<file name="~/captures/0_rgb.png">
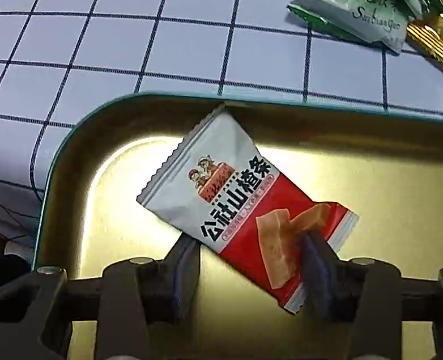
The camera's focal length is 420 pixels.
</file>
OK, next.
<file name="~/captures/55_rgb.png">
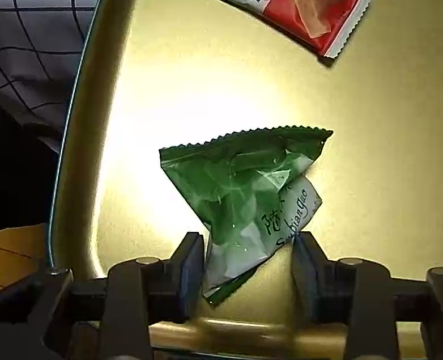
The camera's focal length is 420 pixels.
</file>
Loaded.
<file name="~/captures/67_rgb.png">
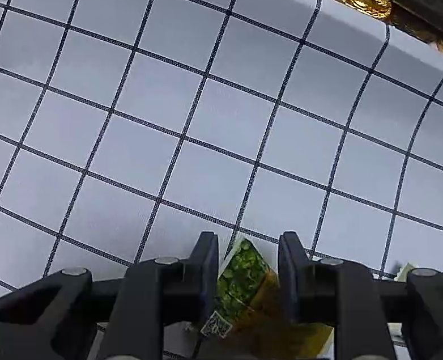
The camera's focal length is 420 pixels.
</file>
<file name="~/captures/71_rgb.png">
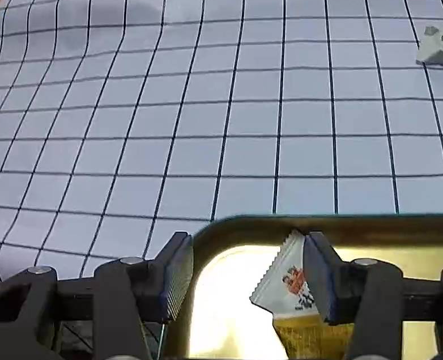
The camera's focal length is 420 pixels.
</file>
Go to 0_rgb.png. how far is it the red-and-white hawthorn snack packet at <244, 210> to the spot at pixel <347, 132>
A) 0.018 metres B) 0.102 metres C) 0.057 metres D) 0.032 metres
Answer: C
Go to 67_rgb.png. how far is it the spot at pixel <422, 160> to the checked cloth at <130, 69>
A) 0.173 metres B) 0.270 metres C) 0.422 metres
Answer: A
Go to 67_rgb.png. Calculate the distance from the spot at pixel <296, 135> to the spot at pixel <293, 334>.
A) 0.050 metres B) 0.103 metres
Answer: B
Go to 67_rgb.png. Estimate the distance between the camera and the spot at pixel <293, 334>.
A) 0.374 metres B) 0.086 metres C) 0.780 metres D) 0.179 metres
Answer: D
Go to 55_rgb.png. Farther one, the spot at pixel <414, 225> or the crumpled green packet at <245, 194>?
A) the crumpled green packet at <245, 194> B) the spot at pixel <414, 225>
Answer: B
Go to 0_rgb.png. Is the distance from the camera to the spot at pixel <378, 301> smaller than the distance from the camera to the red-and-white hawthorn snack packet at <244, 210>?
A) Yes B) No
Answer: A
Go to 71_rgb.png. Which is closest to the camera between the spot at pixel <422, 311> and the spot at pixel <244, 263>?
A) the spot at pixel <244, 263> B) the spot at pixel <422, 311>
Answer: B
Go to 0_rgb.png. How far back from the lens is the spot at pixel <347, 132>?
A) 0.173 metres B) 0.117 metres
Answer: A
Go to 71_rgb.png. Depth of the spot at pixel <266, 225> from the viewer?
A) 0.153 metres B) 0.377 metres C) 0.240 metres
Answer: C
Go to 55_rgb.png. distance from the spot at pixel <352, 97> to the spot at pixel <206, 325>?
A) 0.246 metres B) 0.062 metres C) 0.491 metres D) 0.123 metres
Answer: D
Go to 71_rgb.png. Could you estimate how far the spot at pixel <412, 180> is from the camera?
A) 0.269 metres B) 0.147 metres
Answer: A
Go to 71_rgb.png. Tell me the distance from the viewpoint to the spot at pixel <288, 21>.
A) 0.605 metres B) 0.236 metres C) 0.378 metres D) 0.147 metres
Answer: C
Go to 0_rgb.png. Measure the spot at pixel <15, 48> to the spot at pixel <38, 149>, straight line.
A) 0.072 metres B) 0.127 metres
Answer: A
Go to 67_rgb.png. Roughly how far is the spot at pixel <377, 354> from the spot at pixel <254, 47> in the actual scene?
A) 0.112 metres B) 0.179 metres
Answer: B
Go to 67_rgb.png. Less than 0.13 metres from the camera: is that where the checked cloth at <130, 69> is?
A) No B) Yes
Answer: A
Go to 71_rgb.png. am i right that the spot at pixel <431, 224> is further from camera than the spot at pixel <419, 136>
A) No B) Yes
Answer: A
